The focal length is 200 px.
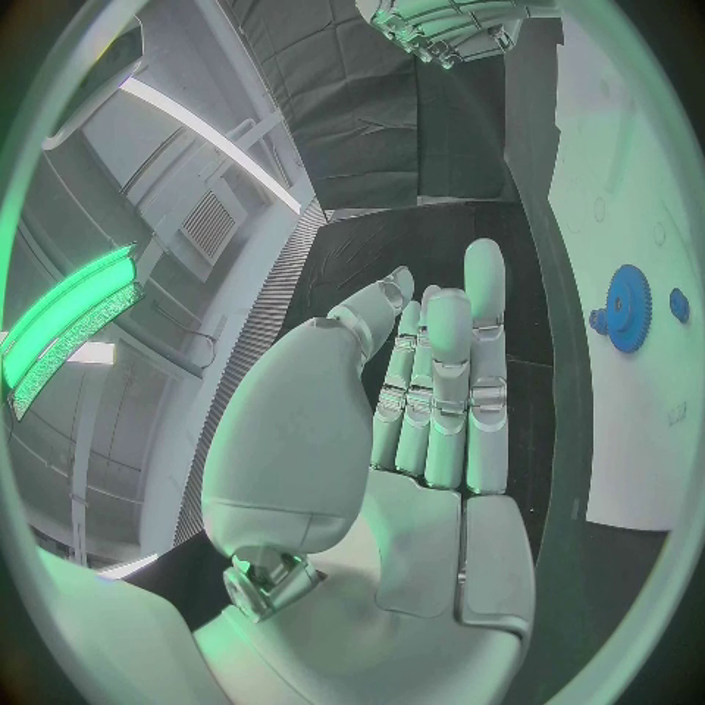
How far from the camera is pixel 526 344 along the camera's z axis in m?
0.643

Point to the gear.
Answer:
(627, 309)

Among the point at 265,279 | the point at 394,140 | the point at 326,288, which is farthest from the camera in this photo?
the point at 265,279

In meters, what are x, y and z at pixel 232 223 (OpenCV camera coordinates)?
(-1.502, -1.280, 1.987)

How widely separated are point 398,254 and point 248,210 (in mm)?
2186

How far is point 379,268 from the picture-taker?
110.8 centimetres

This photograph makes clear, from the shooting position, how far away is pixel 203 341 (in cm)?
172.2

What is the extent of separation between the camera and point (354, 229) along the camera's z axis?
4.510ft

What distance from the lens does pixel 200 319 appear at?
74.55 inches

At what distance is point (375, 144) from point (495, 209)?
2.532 feet

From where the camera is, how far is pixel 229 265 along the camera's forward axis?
6.763 ft

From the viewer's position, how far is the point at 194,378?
1434mm

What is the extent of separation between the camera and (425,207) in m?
1.154

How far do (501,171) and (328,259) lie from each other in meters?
1.195

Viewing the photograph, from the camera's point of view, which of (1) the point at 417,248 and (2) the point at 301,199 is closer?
(1) the point at 417,248

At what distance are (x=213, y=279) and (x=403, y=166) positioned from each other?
2225mm

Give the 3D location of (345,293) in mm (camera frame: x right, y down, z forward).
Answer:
(-53, -281, 1124)

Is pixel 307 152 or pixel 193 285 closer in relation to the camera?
pixel 307 152
